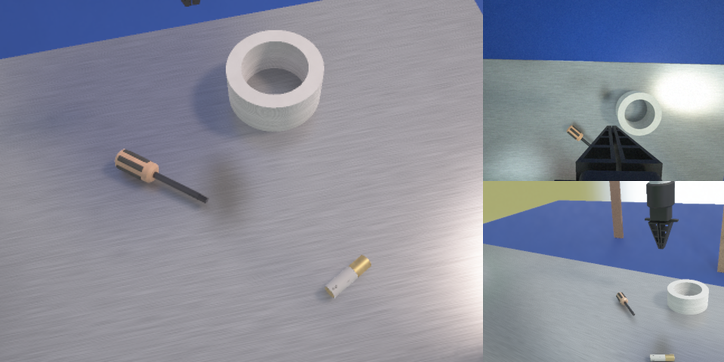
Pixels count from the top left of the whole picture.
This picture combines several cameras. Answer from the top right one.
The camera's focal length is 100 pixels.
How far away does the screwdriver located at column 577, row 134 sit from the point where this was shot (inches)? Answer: Roughly 11.4 in.
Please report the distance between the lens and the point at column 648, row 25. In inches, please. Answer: Roughly 37.3 in.
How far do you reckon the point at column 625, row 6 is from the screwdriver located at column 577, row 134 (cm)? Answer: Roughly 112.1 cm.
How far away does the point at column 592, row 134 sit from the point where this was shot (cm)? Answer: Roughly 31.5 cm.
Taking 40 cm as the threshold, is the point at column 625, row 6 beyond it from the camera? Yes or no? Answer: Yes.
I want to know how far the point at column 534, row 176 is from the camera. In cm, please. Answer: Roughly 32.7 cm.
